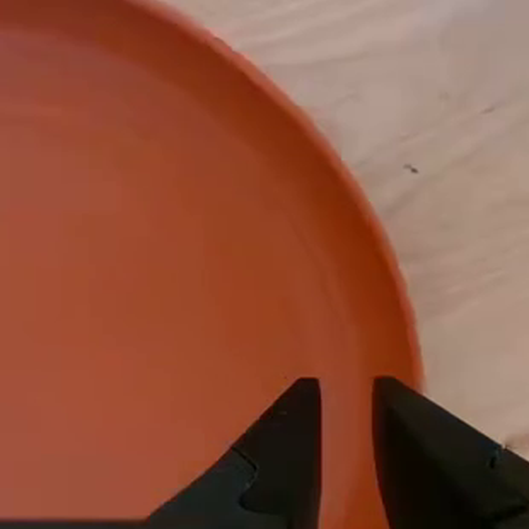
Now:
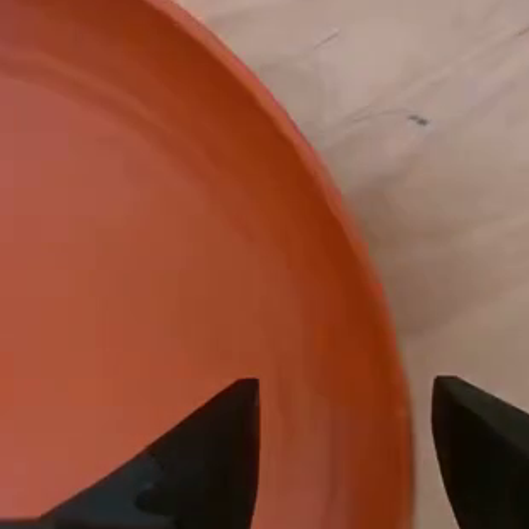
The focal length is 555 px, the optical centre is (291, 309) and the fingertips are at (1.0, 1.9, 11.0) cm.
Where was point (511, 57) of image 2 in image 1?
[479, 126]
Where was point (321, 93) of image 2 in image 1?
[341, 138]
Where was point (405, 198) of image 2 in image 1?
[398, 226]
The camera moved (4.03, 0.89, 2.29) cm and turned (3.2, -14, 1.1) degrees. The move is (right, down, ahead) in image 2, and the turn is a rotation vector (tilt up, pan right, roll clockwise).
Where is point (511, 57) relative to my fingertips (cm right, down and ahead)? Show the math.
Match in image 1: (479, 126)
Lens distortion: small
Corrected for the turn = (479, 126) rotated by (-3.2, 14, -1.1) degrees = (638, 134)
Shift in x = 638 - 511 = 127 px
Pixels from centre = 638 - 291 = 347 px
Depth = (focal length * move right - pixels from centre * move ahead) / shift = (555 * 4.03 - 347 * 2.29) / 127 = (2236.65 - 794.63) / 127 = 1442.02 / 127 = 11.4 cm
Right of the camera = (x - centre x) * depth / focal length = (511 - 291) * 11.4 / 555 = 4.5 cm
Down from the camera = (y - centre y) * depth / focal length = (57 - 309) * 11.4 / 555 = -5.2 cm
From the fingertips = (right, down, depth) - fingertips = (4.5, -5.2, 11.4) - (1.0, 1.9, 11.0) = (3.5, -7.1, 0.4) cm
If I closed now, would that point be between the fingertips? no
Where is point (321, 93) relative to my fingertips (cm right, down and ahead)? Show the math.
Match in image 1: (341, 138)
Lens distortion: small
Corrected for the turn = (341, 138) rotated by (-3.2, 14, -1.1) degrees = (479, 161)
Shift in x = 479 - 321 = 158 px
Pixels from centre = 479 - 291 = 188 px
Depth = (focal length * move right - pixels from centre * move ahead) / shift = (555 * 4.03 - 188 * 2.29) / 158 = (2236.65 - 430.52) / 158 = 1806.13 / 158 = 11.4 cm
Right of the camera = (x - centre x) * depth / focal length = (321 - 291) * 11.4 / 555 = 0.6 cm
Down from the camera = (y - centre y) * depth / focal length = (93 - 309) * 11.4 / 555 = -4.4 cm
From the fingertips = (right, down, depth) - fingertips = (0.6, -4.4, 11.4) - (1.0, 1.9, 11.0) = (-0.4, -6.3, 0.4) cm
If I closed now, would that point be between the fingertips? no
